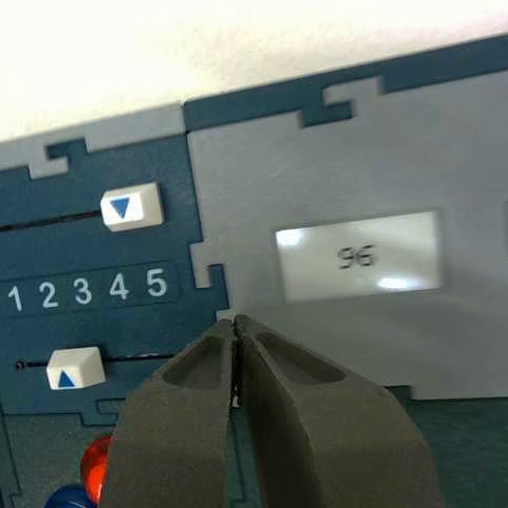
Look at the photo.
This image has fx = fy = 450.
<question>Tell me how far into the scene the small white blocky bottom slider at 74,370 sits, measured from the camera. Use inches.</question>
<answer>6.2 in.</answer>
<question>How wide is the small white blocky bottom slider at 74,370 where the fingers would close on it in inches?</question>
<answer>0.8 in.</answer>
